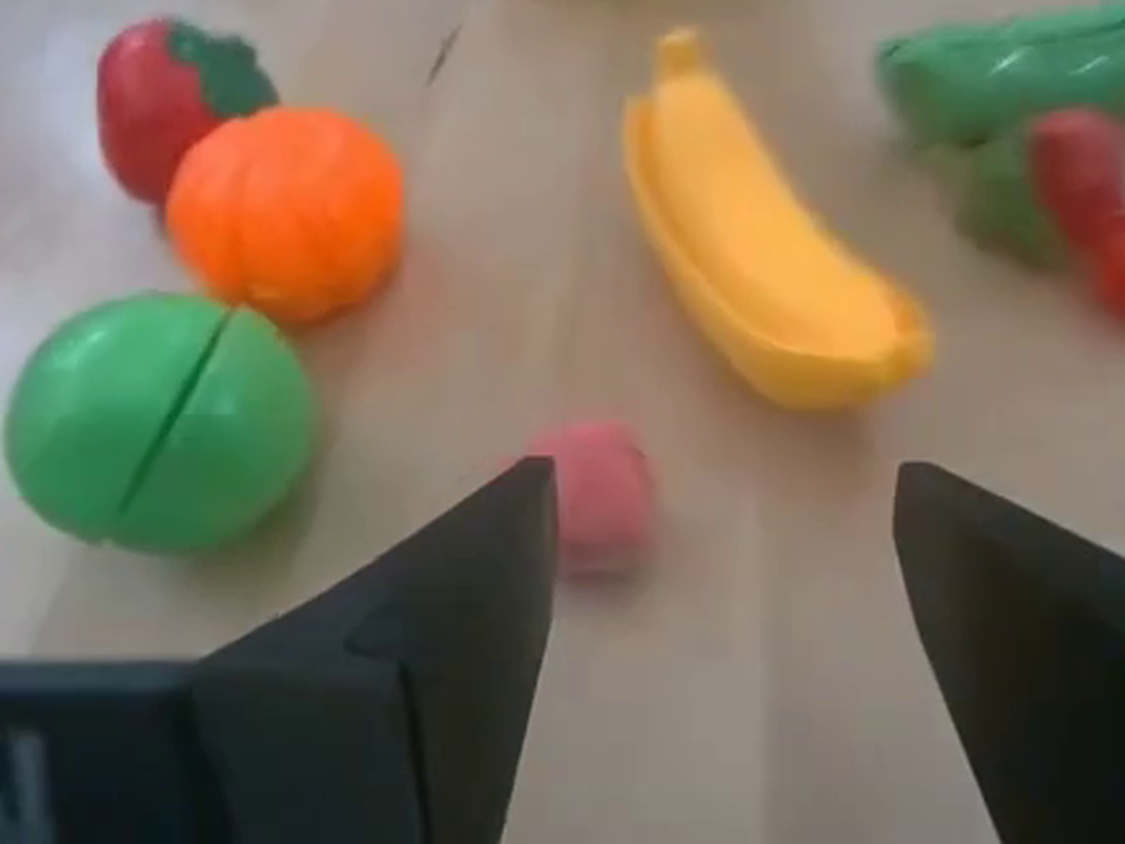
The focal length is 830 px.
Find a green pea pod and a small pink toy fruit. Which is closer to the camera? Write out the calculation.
Green pea pod: pixel (1113, 54), depth ≈ 20.6 cm
Small pink toy fruit: pixel (607, 489), depth ≈ 15.0 cm
Comparison: 15.0 < 20.6
Answer: small pink toy fruit
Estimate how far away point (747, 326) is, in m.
0.16
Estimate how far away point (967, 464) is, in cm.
17.4
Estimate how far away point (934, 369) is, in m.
0.19
